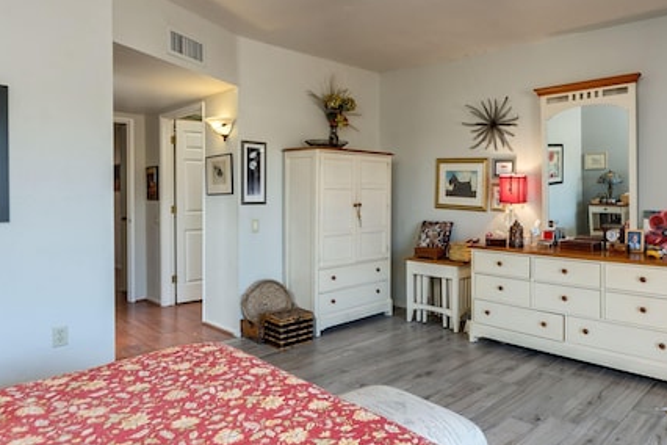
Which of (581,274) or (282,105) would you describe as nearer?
(581,274)

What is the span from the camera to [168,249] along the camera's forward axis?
5.44 meters

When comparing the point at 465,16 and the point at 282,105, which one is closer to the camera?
the point at 465,16

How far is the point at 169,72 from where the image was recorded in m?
3.65

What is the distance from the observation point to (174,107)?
5099 mm

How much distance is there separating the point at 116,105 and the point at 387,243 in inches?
125

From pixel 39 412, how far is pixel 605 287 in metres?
3.15

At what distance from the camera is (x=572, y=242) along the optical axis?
3499mm

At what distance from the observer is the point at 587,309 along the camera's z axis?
125 inches

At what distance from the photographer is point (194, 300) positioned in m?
5.64

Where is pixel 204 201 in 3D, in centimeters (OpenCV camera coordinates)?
(-119, -21, 461)

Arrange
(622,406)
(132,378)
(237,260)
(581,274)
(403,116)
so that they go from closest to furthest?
(132,378), (622,406), (581,274), (237,260), (403,116)

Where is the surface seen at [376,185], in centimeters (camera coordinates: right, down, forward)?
(44, -37, 458)

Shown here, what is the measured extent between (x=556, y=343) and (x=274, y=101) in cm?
312

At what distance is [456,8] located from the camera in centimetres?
320

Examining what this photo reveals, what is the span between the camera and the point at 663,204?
320 centimetres

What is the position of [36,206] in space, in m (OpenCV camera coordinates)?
(-1.60, -0.10, 2.77)

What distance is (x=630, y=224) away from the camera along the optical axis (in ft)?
11.0

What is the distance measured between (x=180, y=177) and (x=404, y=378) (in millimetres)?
3375

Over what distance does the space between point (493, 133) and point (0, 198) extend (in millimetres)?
3635

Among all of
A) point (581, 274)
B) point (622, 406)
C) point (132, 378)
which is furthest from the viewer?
point (581, 274)

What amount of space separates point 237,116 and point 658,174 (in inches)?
133
